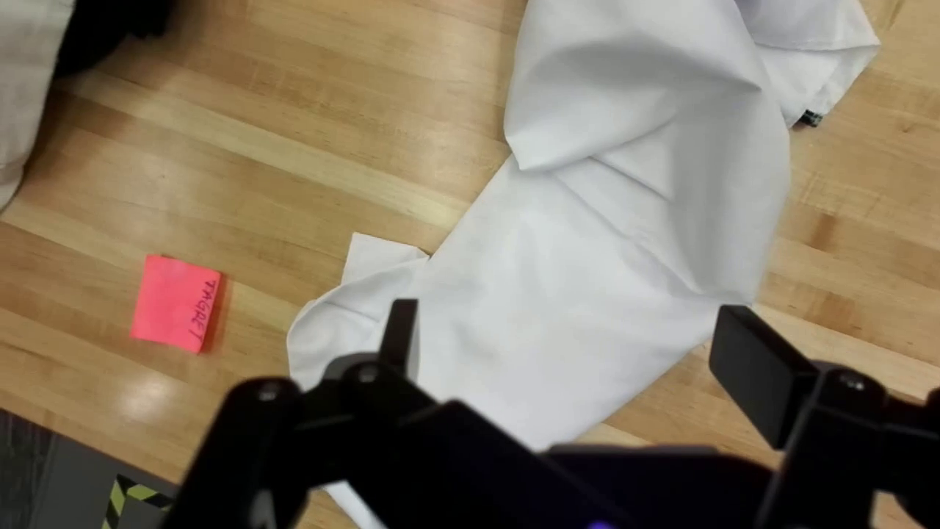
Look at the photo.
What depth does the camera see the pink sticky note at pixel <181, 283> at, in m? ~0.476 m
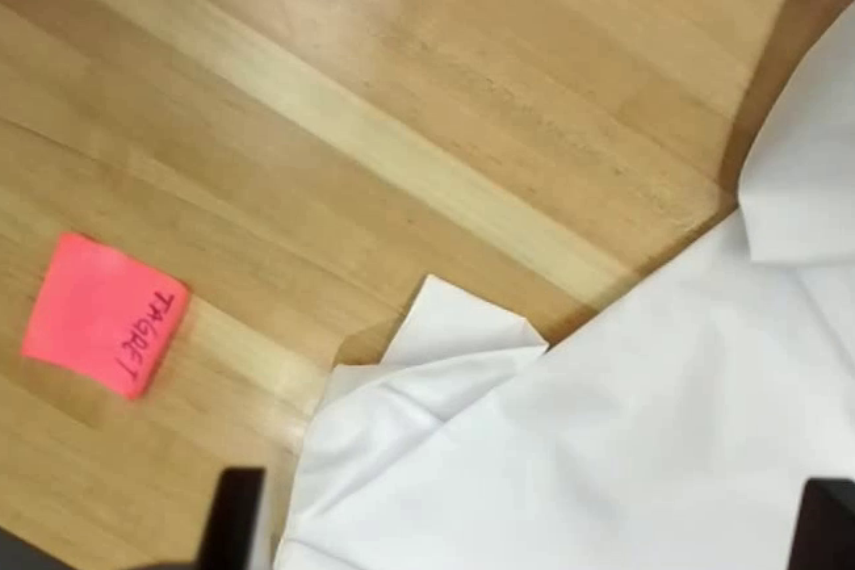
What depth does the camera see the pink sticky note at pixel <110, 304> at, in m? ~0.511 m
